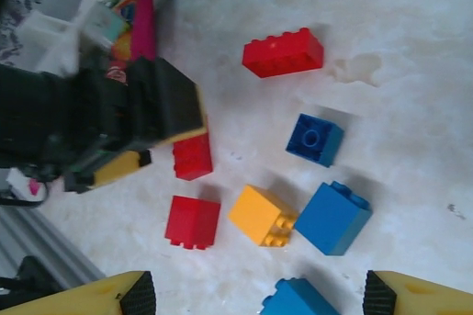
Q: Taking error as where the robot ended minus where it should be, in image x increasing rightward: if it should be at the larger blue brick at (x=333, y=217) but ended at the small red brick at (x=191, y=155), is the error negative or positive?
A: negative
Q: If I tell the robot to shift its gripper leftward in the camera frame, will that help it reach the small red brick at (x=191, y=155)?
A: yes
